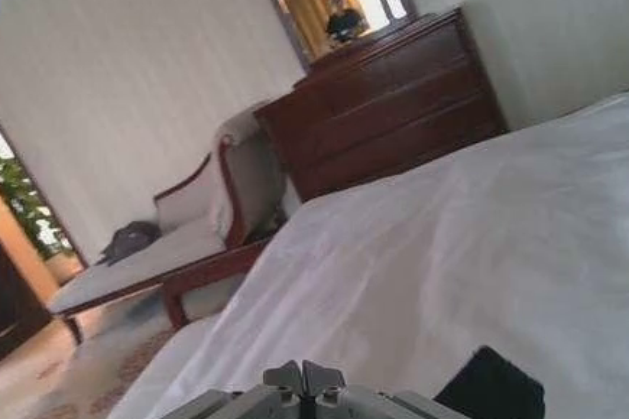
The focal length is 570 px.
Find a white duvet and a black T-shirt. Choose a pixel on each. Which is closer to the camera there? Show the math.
White duvet: at (573, 243), depth: about 75.2 cm
Black T-shirt: at (344, 23), depth: about 313.6 cm
Comparison: 75.2 < 313.6
Closer to the camera: white duvet
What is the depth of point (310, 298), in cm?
100.4
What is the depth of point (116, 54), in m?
3.676
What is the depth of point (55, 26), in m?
3.727
